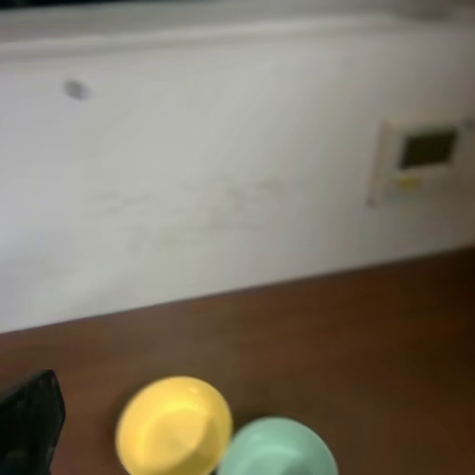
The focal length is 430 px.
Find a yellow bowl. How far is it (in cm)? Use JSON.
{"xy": [174, 422], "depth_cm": 49.7}
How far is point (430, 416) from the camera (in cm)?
51.0
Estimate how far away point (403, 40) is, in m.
0.45
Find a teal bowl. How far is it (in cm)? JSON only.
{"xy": [277, 447], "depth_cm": 47.6}
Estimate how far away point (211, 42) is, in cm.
40.1
